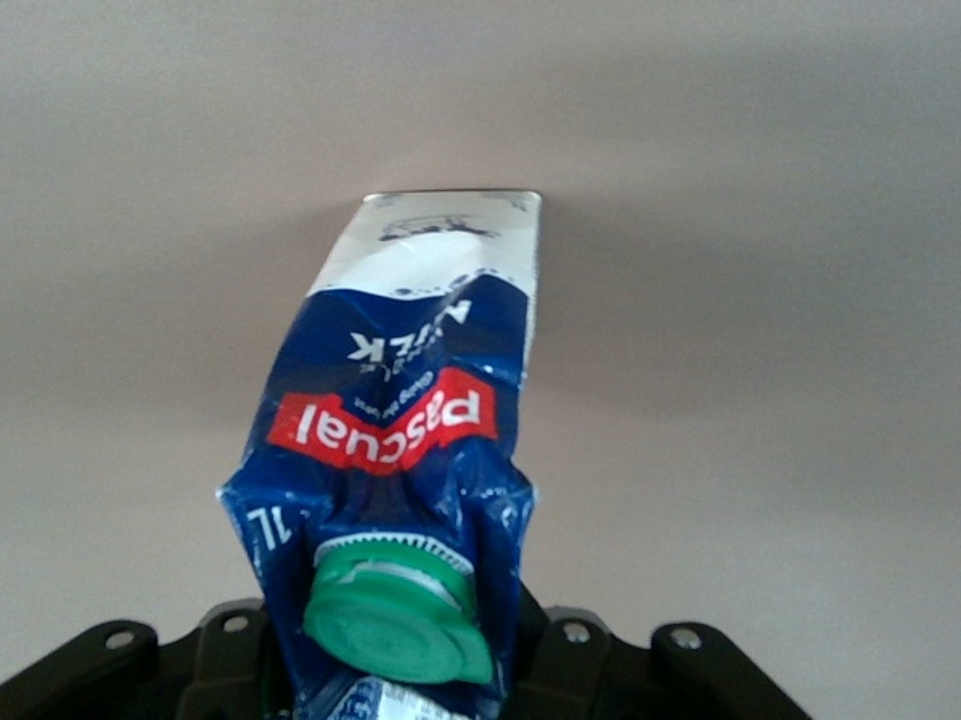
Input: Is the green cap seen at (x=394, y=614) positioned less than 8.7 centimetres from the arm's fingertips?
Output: yes
